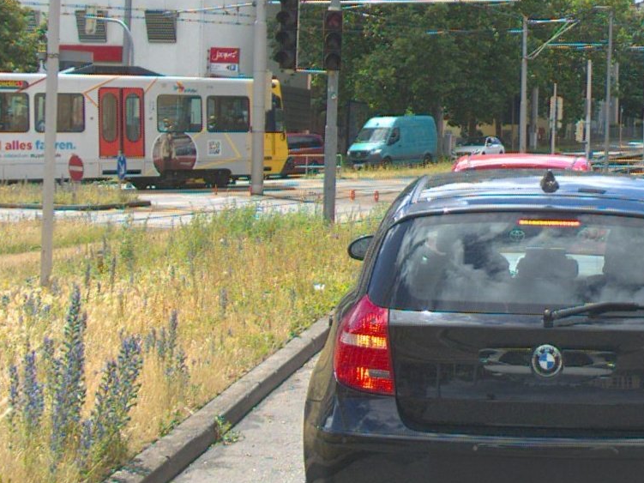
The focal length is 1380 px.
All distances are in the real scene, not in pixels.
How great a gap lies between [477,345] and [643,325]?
1.75ft

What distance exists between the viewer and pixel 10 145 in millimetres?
42100

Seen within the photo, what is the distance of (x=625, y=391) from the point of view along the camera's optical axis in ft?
14.0

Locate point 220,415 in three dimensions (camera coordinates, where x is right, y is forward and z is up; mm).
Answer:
(-520, 7457, -868)

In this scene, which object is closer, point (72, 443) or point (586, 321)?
point (586, 321)

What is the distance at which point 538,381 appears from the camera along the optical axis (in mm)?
4360

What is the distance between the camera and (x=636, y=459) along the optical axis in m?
4.22

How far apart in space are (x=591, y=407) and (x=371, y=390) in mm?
718

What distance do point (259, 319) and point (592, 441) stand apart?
6.58 m

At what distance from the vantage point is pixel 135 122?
1728 inches

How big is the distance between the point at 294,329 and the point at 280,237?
16.2ft

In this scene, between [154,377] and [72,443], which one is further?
[154,377]

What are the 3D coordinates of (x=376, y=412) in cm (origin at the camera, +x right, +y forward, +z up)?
(17, 442, -51)

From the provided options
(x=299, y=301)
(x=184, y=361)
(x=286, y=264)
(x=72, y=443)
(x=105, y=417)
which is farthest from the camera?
(x=286, y=264)

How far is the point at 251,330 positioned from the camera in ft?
33.3

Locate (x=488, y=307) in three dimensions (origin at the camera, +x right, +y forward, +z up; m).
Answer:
(0.54, 4.53, -0.21)

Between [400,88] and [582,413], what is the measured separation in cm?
7482

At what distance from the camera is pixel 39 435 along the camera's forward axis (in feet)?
20.8

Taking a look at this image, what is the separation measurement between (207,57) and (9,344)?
60854 mm

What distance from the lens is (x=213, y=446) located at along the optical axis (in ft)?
23.2

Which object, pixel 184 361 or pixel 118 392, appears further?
pixel 184 361

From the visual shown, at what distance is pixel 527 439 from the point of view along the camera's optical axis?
4.38m

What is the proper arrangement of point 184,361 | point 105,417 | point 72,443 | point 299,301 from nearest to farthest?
point 72,443
point 105,417
point 184,361
point 299,301
